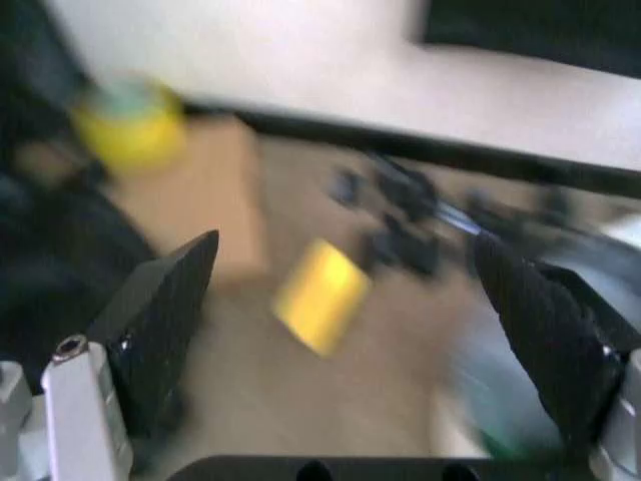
<question>How far back from the lens is pixel (x=580, y=51)? Answer in centimeters. A rough figure will do.</question>
<answer>35 centimeters</answer>
<question>Who's farther from the camera here, pixel (x=294, y=25) or pixel (x=333, y=166)?</question>
<answer>pixel (x=333, y=166)</answer>
<question>Could you estimate how far pixel (x=393, y=352) is from the camera? Answer in centimeters. A rough figure will do.</question>
<answer>46 centimeters</answer>
<question>How far away from the viewer does pixel (x=61, y=232) sit? Answer in centimeters. A rough figure will do.</question>
<answer>41 centimeters</answer>
<question>Pixel (x=522, y=128) is how far from the camera? Answer in centimeters. A rough figure will do.</question>
<answer>49 centimeters</answer>
